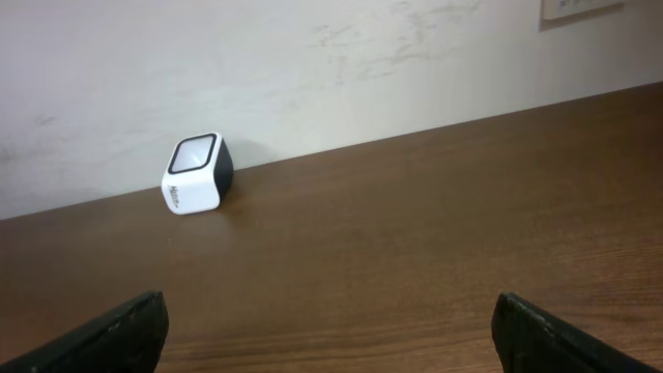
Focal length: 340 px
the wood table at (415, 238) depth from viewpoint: 14 in
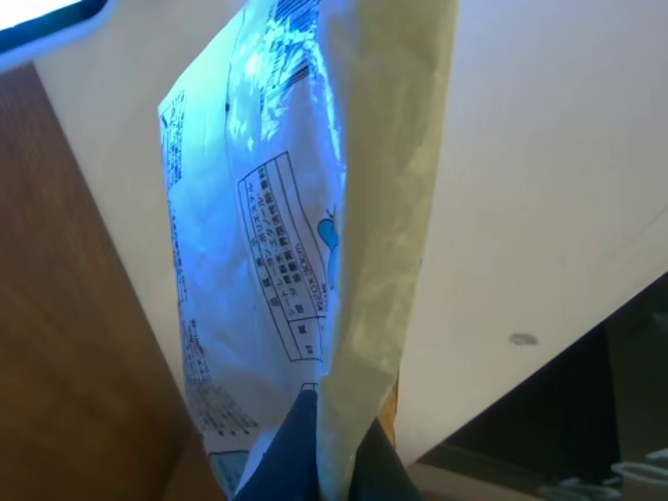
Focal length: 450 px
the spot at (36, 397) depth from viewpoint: 13 in
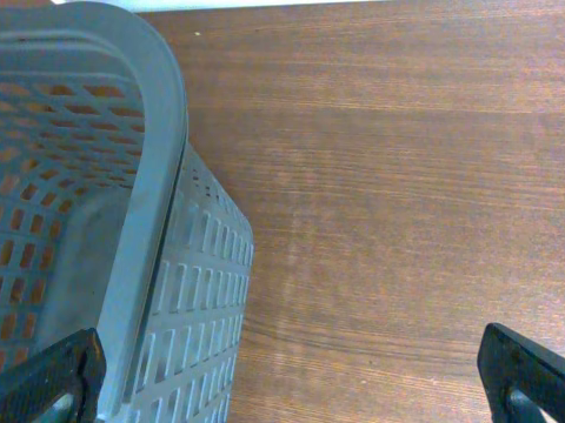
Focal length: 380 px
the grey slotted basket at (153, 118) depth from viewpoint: 6 in
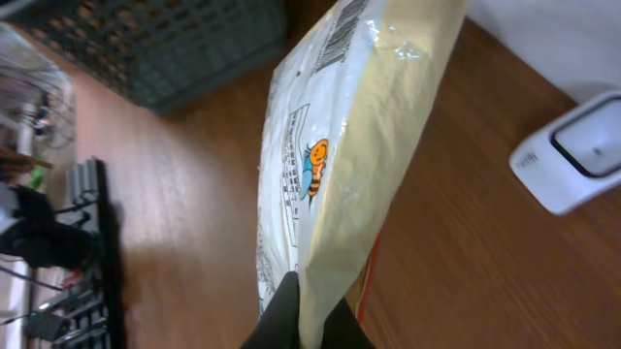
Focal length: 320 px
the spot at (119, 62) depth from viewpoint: 20 in
